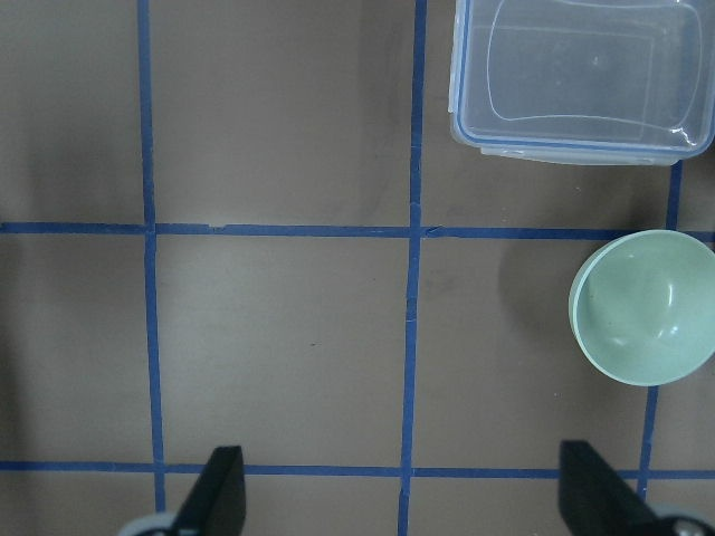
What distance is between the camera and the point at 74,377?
50.1 cm

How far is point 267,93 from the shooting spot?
0.462m

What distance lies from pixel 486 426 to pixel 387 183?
0.834ft

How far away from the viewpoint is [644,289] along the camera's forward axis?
484mm

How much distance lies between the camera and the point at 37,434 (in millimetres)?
510

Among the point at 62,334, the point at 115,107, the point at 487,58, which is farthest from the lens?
the point at 62,334

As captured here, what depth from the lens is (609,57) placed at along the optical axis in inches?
17.22

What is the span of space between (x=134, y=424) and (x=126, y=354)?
0.236ft

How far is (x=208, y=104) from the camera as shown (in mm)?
462

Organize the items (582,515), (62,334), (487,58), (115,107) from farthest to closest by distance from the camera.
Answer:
1. (62,334)
2. (115,107)
3. (487,58)
4. (582,515)

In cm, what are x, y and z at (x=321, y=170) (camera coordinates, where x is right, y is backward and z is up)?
(-3.5, -47.2, 8.9)

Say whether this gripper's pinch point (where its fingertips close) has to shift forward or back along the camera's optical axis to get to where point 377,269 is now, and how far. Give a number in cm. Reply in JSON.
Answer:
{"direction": "forward", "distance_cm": 32.6}

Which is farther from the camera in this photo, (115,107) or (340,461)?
(340,461)

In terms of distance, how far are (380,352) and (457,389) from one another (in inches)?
3.28

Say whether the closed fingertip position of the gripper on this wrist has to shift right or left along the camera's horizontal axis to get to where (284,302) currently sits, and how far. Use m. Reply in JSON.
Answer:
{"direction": "left", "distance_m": 0.083}

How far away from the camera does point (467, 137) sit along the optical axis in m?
0.400

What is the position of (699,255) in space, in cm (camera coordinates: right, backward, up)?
(28.7, -43.7, 1.1)

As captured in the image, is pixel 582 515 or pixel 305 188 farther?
pixel 305 188

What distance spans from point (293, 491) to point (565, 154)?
1.324 ft

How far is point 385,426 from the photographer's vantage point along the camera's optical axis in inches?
20.02

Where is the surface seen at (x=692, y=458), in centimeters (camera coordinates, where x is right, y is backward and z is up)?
(33.0, -51.3, -18.9)

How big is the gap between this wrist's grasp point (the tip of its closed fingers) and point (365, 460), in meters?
0.378

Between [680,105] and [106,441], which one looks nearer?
[680,105]

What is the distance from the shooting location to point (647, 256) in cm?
47.1

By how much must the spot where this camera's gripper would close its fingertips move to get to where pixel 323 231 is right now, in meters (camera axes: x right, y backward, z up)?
(-0.045, -0.320, 0.091)

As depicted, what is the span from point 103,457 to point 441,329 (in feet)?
1.171

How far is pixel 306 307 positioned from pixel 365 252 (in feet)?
0.251
